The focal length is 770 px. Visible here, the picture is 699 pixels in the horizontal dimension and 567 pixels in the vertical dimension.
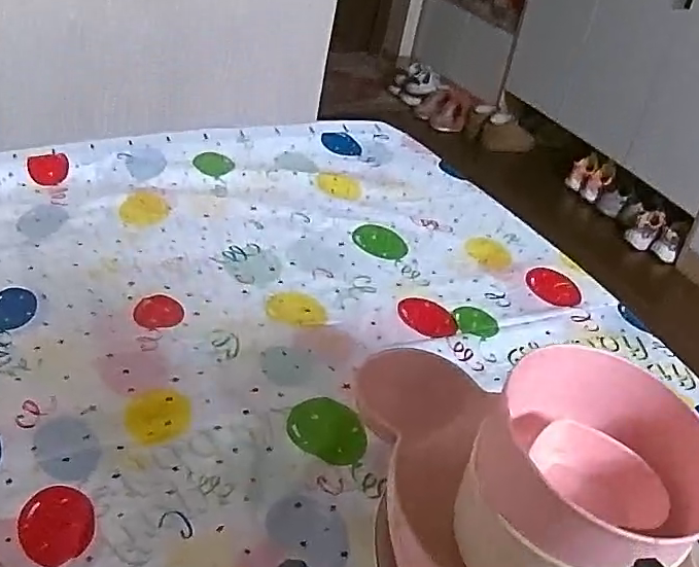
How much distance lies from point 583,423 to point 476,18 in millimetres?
2875

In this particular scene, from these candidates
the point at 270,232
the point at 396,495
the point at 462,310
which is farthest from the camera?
the point at 270,232

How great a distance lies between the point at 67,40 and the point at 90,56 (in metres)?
0.055

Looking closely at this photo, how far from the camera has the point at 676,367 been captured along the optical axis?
55.3cm

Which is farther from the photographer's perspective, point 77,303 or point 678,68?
point 678,68

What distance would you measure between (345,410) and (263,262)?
0.168 m

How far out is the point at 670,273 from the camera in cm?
228.0

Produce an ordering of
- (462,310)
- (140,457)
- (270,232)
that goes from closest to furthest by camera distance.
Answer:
(140,457), (462,310), (270,232)

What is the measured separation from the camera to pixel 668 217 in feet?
7.770

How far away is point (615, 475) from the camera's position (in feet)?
1.134

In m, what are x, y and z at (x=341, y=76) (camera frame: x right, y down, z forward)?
(-0.052, -0.872, 3.179)

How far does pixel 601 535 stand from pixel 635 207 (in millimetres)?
2339

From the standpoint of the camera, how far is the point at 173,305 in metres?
0.535

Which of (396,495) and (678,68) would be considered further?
(678,68)

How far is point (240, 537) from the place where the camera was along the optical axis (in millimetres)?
377

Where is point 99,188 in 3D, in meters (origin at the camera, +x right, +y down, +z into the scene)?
(-0.221, -0.087, 0.653)

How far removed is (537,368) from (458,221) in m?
0.368

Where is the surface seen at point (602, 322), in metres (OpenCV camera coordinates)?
(0.201, 0.029, 0.591)

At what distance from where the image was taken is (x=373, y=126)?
843 millimetres

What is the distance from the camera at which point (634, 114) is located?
236.5 cm

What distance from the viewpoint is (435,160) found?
79.2cm

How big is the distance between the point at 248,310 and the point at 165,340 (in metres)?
0.070

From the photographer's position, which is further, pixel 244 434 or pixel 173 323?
pixel 173 323
